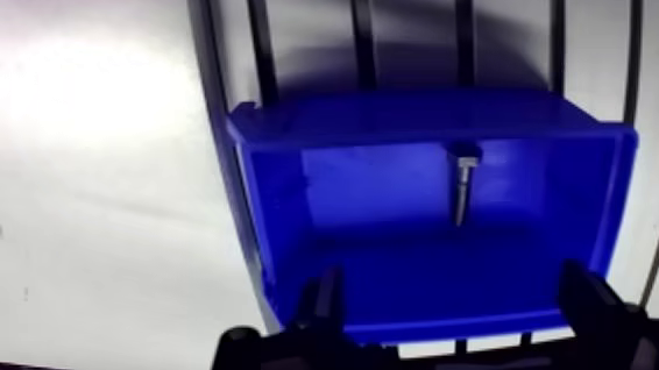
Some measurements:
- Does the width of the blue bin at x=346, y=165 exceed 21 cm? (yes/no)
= no
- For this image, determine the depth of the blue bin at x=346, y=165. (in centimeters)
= 23.6
